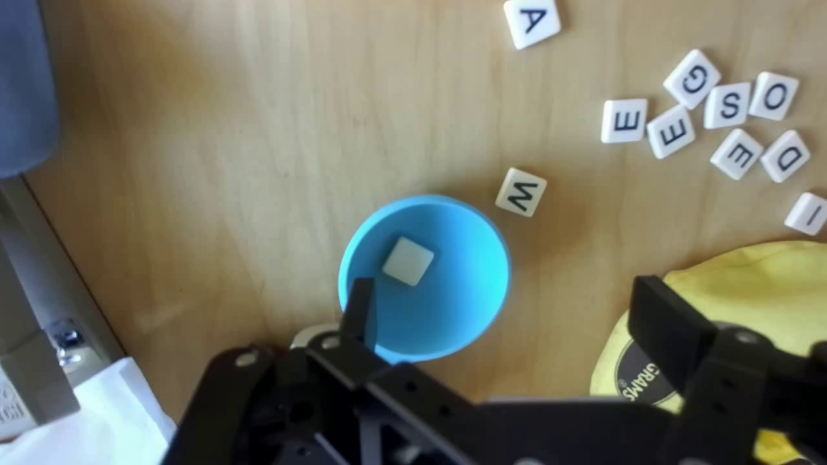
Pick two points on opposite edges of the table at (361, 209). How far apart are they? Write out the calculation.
Real span ≈ 34.4 cm
Edge pixels: (45, 209), (789, 209)
Apparent span = 789 − 45 = 744 px
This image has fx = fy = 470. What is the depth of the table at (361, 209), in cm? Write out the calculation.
Depth = focal length × real span ÷ apparent span = 470 × 34.4 ÷ 744 = 21.7 cm
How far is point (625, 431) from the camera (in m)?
0.088
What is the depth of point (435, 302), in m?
0.218
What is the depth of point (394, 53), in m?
0.191
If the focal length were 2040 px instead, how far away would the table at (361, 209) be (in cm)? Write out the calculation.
Depth = focal length × real span ÷ apparent span = 2040 × 34.4 ÷ 744 = 94.3 cm
